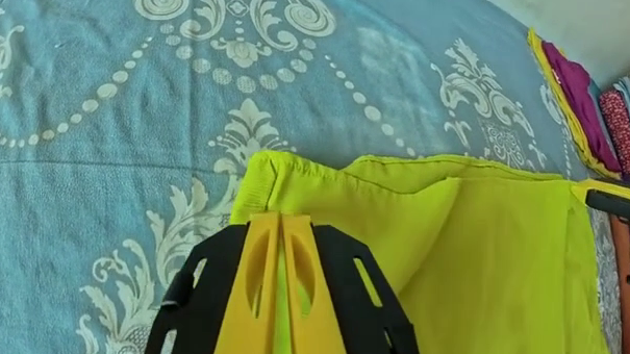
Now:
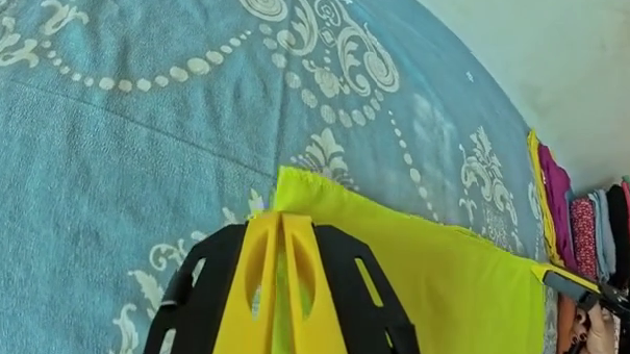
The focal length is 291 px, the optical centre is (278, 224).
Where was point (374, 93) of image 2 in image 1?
[303, 43]
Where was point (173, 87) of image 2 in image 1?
[86, 120]
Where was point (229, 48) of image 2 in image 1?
[133, 62]
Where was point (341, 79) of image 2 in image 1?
[258, 44]
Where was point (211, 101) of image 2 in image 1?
[121, 118]
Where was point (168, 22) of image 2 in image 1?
[75, 63]
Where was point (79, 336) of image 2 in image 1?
[54, 349]
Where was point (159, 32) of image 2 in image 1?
[70, 76]
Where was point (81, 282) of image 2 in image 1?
[47, 305]
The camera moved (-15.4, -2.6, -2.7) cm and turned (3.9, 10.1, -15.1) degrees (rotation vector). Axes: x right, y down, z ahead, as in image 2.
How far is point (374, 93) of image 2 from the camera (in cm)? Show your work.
Match in image 1: (303, 43)
Lens distortion: too large to triangulate
Estimated depth ~ 54.3 cm
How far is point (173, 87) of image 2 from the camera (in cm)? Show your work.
Match in image 1: (86, 120)
Lens distortion: too large to triangulate
Estimated depth ~ 34.6 cm
